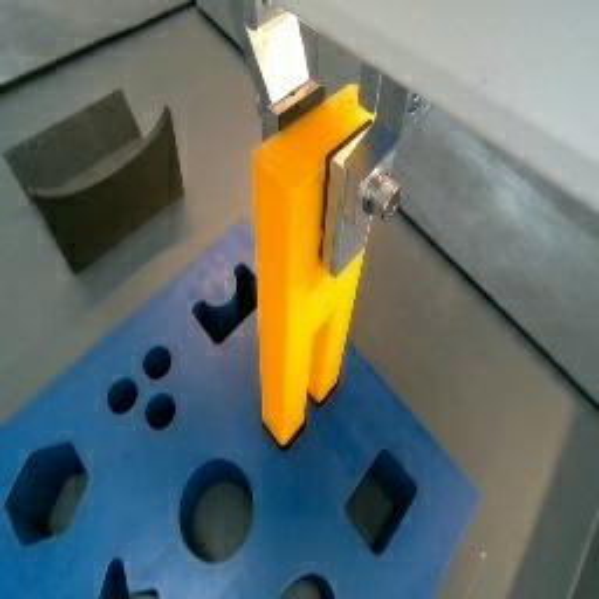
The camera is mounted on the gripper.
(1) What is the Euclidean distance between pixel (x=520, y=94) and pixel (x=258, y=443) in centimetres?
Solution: My estimate is 20.3 centimetres.
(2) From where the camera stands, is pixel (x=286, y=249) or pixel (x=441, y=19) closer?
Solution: It's pixel (x=441, y=19).
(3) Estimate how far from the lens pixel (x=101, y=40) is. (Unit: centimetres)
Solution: Estimated at 47.2 centimetres.
